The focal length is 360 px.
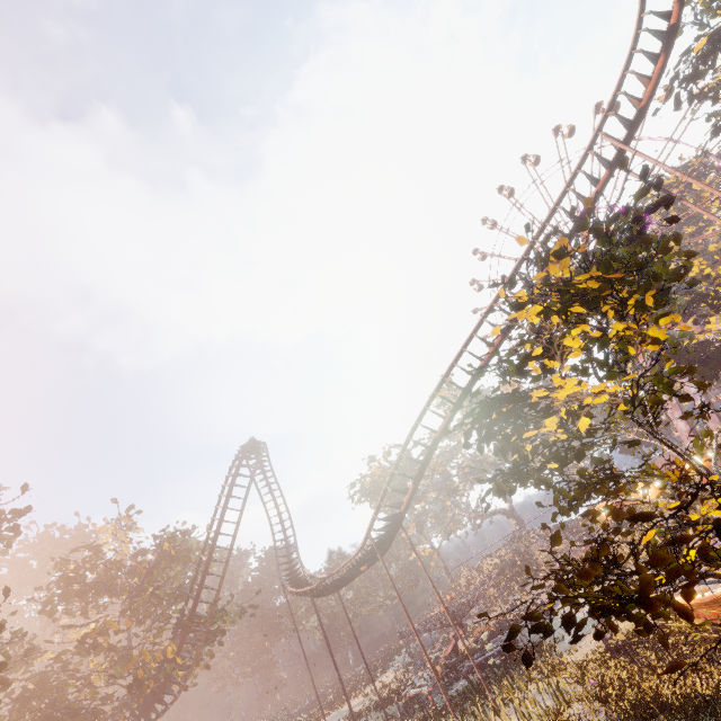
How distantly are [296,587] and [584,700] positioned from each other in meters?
24.8

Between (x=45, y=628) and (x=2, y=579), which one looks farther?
(x=2, y=579)

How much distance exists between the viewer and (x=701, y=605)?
1312cm

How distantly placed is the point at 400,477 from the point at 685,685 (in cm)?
4787

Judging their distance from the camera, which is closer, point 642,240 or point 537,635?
point 642,240

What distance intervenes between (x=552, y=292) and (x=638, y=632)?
14.8ft

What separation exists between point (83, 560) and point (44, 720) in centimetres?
1295

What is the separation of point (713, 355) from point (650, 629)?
3414 centimetres

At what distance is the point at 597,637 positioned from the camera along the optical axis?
11.1 ft

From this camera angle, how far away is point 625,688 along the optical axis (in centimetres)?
1255

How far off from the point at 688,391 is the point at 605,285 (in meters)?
57.8

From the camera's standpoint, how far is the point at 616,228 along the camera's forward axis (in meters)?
4.38

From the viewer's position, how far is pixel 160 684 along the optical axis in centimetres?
2533

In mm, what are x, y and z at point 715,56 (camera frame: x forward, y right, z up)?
(28578, 28176, 24068)

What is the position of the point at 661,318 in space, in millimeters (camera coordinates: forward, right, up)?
(4430, 3703, 519)

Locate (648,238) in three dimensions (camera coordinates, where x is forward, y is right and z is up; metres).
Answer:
(4.54, 3.62, 1.54)

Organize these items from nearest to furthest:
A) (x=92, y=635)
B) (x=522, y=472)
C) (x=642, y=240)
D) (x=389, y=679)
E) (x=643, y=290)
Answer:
(x=643, y=290)
(x=642, y=240)
(x=522, y=472)
(x=92, y=635)
(x=389, y=679)

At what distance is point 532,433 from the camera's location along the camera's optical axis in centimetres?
496

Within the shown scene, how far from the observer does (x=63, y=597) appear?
2480cm

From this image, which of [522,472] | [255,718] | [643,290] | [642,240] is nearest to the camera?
[643,290]

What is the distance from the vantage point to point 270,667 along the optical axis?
7338cm

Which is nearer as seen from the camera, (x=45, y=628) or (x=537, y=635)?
(x=537, y=635)

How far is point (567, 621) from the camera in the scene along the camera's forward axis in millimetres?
3943
